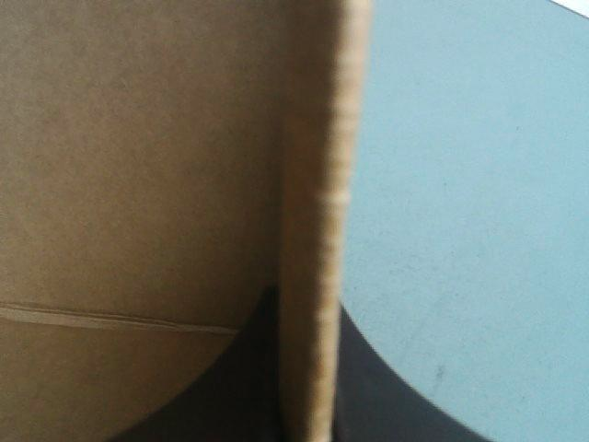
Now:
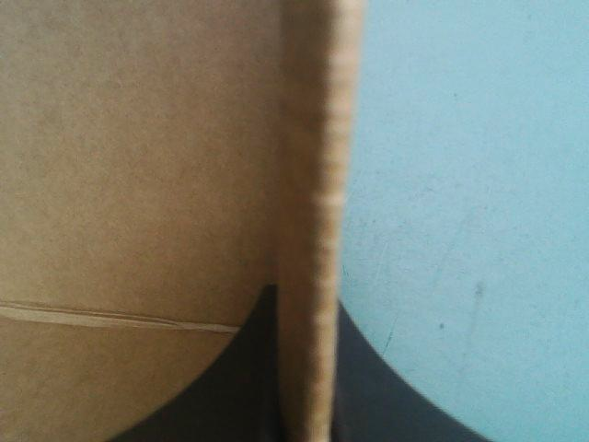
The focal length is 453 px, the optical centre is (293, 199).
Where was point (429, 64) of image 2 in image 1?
[426, 151]
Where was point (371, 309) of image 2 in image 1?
hidden
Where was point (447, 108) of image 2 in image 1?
[436, 194]
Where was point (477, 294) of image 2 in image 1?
[437, 376]
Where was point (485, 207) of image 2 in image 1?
[456, 294]
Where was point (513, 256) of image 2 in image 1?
[475, 345]
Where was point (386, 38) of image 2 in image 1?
[392, 119]
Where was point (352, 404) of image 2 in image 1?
on the gripper
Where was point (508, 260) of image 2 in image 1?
[469, 348]
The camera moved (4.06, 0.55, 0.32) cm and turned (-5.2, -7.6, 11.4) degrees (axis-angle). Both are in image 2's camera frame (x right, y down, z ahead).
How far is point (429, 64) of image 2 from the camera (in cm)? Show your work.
Match in image 1: (426, 151)
Lens distortion: small
Corrected for the turn = (426, 151) rotated by (5.2, 7.6, -11.4) degrees = (479, 72)
Shift in x = 479 - 429 = 50 px
Pixels from centre = 479 - 293 = 186 px
Depth = (focal length * move right - pixels from centre * move ahead) / shift = (453 * 4.06 - 186 * 0.32) / 50 = (1839.18 - 59.52) / 50 = 1779.66 / 50 = 35.6 cm
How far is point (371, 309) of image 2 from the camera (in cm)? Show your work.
Match in image 1: hidden, so can't triangulate
Estimated depth ≈ 32.5 cm
